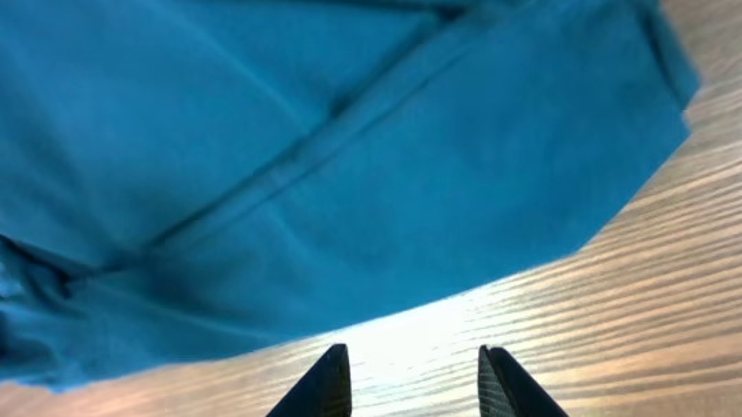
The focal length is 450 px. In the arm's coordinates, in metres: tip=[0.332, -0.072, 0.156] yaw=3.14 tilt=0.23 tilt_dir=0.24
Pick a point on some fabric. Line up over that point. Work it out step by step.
Fabric: at (316, 136)
Where the gripper would land: (495, 129)
Offset right in the image ≈ -0.107 m
Offset up in the image ≈ -0.015 m
Image right, in the arm's axes = (cos(yaw), sin(yaw)) = (cos(3.14), sin(3.14)) = (-1.000, 0.002)
Image up, in the arm's axes = (-sin(yaw), cos(yaw)) = (-0.002, -1.000)
Move = offset right × image right + offset up × image up = -0.107 × (-1.000, 0.002) + (-0.015) × (-0.002, -1.000) = (0.107, 0.015) m
Target = tip + move = (0.332, -0.072) + (0.107, 0.015) = (0.439, -0.057) m
Length of the move = √(0.107² + 0.015²) = 0.108 m
Lined up before the move (within 0.02 m)? 0.108 ≥ 0.02, so no
